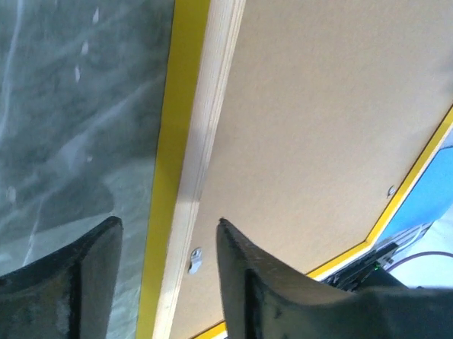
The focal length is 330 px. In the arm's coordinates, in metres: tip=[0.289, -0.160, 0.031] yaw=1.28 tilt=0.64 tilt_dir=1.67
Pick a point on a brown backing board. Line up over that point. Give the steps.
Brown backing board: at (353, 68)
Spot straight below the gripper: (142, 195)
Offset right in the image ≈ 0.138 m
Offset up in the image ≈ 0.042 m
Image right, in the arm's axes = (cos(yaw), sin(yaw)) = (cos(1.28), sin(1.28)) = (0.287, 0.958)
Image up, in the arm's axes = (-sin(yaw), cos(yaw)) = (-0.958, 0.287)
Move = offset right × image right + offset up × image up = 0.138 × (0.287, 0.958) + 0.042 × (-0.958, 0.287) = (-0.001, 0.144) m
New position = tip + move = (0.289, -0.160) + (-0.001, 0.144) = (0.288, -0.016) m
Length of the move = √((-0.001)² + 0.144²) = 0.144 m
Lined up to begin with (within 0.02 m)? 0.144 ≥ 0.02, so no
